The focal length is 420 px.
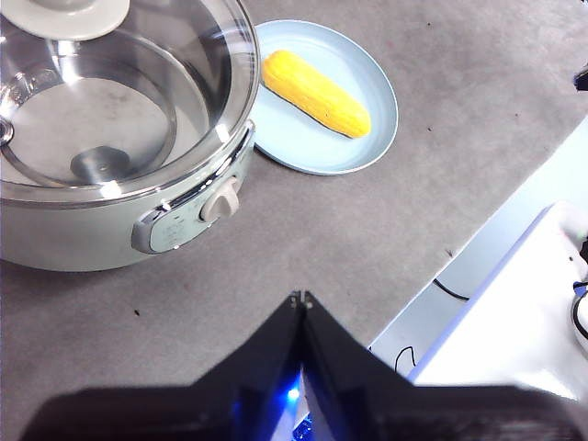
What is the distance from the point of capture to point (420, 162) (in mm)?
489

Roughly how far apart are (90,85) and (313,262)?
247 millimetres

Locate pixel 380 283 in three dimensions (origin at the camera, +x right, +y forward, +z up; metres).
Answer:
(0.079, 0.414, -0.062)

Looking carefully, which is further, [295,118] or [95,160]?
[295,118]

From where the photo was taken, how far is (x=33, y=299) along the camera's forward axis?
1.055ft

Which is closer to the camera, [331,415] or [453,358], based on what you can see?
[331,415]

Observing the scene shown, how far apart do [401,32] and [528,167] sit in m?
0.245

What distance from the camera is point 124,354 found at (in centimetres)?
32.5

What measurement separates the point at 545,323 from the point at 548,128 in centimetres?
27.0

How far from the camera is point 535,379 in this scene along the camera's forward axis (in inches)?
18.01

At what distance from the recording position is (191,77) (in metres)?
0.364

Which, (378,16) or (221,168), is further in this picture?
(378,16)

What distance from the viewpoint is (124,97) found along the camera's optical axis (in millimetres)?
356

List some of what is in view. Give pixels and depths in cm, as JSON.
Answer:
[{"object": "lid", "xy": [185, 83], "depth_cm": 36.5}]

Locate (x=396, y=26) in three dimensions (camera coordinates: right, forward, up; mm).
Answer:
(129, 567, 264)

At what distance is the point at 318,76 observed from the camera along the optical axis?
0.443 meters

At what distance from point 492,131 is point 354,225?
0.256 meters

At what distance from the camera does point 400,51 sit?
55.0 cm
